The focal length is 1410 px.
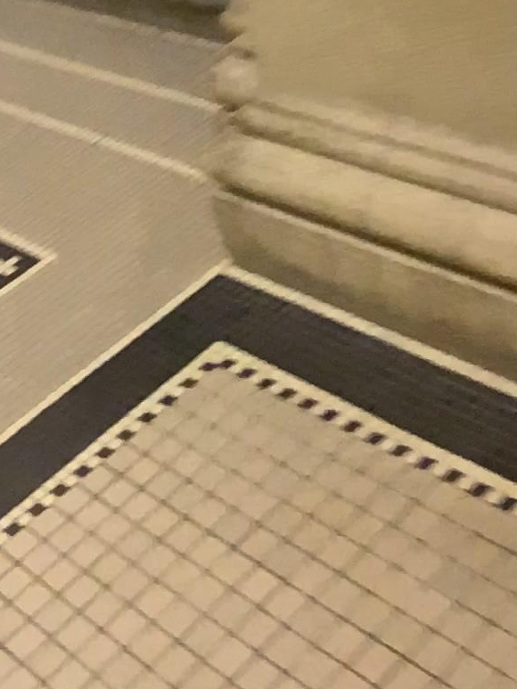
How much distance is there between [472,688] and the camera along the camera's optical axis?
4.94 feet

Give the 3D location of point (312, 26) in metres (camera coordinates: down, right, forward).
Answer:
(-0.42, 0.07, 1.86)

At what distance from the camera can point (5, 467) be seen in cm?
194

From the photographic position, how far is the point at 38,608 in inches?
67.9

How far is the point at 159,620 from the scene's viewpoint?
1.67m

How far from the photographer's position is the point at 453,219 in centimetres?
179

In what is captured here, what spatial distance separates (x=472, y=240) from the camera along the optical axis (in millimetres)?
1774

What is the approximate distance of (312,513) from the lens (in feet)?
5.72

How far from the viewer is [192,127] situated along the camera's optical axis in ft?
8.39

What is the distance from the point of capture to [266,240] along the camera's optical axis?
2.11m
